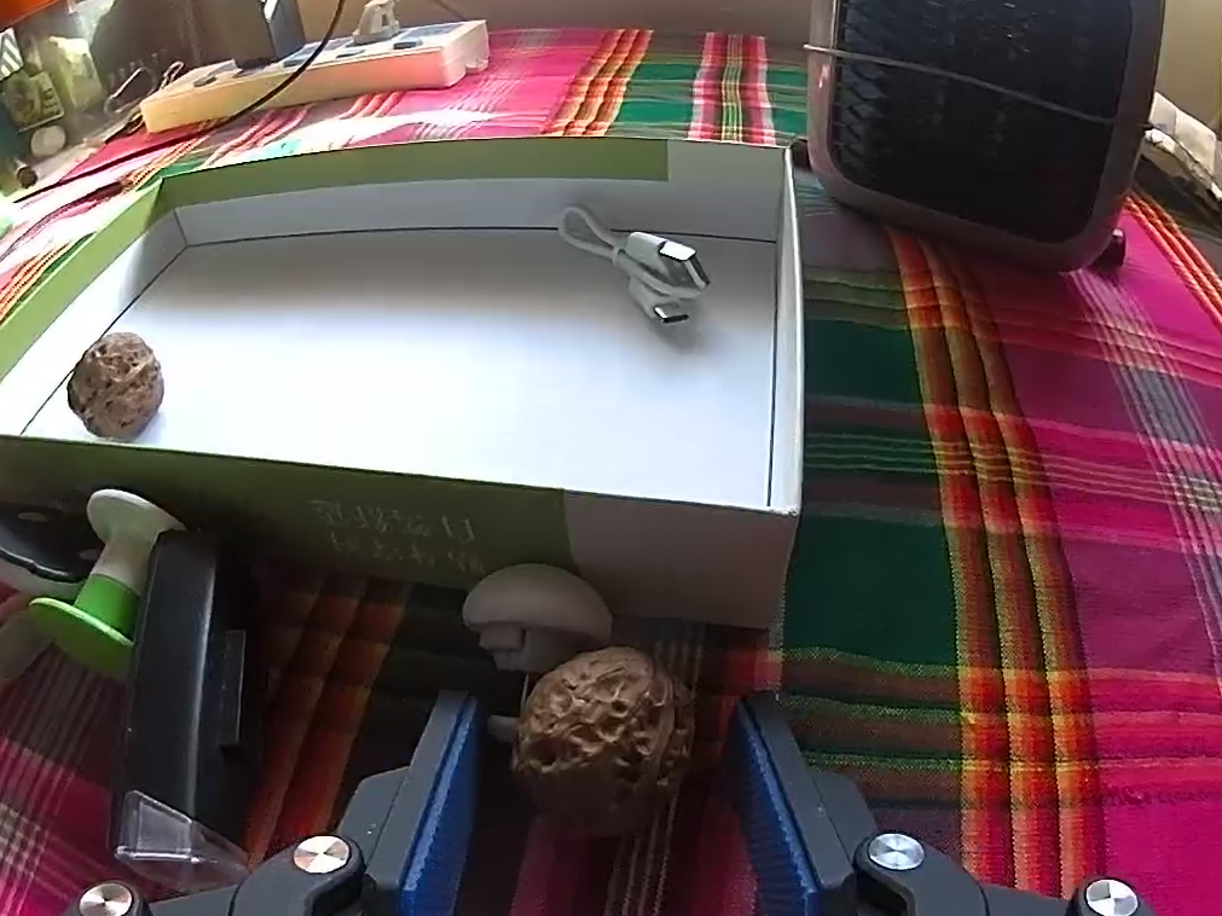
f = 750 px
Q1. Would pushing the walnut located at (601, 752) toward the dark heater send it rightward in this image?
A1. Yes

Q2. Which side of the dark heater, left or right in the camera view, faces away from the walnut?
A2. Right

Q3. From which side should air be blown at the box located at (406, 381) to move it toward the photo's middle, left or right?
A3. Left

Q4. Rebuilding this photo as paper cutout layers, should the walnut be placed behind the dark heater?
A4. No

